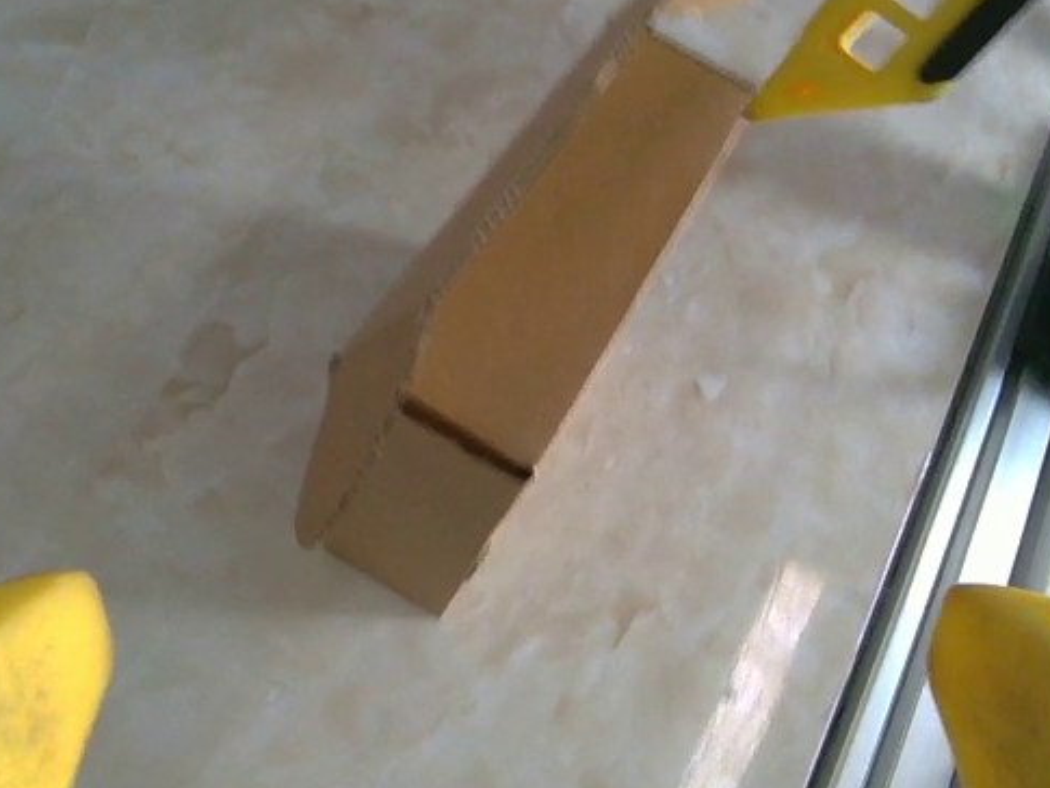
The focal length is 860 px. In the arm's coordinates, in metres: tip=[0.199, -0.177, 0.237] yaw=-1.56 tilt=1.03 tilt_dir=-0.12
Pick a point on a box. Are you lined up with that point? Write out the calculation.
Box: pixel (527, 306)
Where the gripper would land if lowered straight down: (372, 772)
Error right in the picture: about 0.017 m
Error up in the picture: about 0.088 m
Picture right, in the arm's axes = (cos(yaw), sin(yaw)) = (cos(-1.56), sin(-1.56)) = (0.011, -1.000)
Picture up, in the arm's axes = (-sin(yaw), cos(yaw)) = (1.000, 0.011)
Move = error right * picture right + error up * picture up = 0.017 * (0.011, -1.000) + 0.088 * (1.000, 0.011) = (0.088, -0.016) m
Goal = tip + move = (0.199, -0.177) + (0.088, -0.016) = (0.287, -0.193) m
Length of the move = sqrt(0.088^2 + (-0.016)^2) = 0.089 m
Lined up (within 0.02 m)? 0.089 >= 0.02, so no
